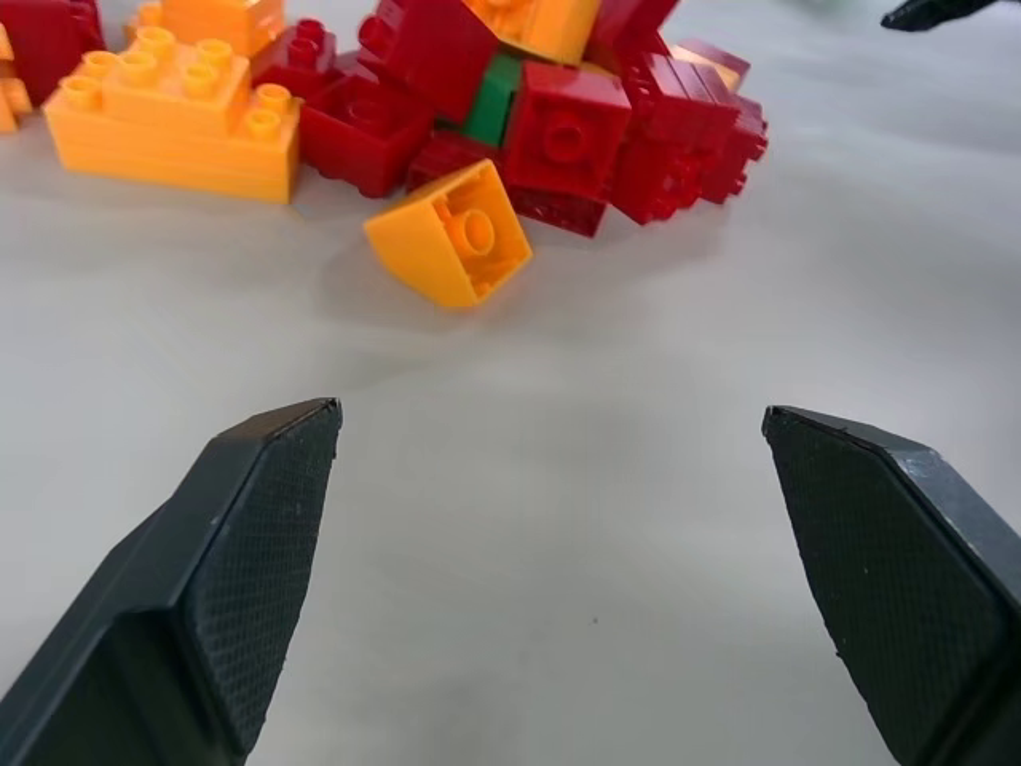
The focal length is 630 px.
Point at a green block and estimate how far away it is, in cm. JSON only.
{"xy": [484, 126], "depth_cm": 20.1}
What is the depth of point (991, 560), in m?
0.060
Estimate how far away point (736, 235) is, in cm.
23.4
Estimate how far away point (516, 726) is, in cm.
11.5
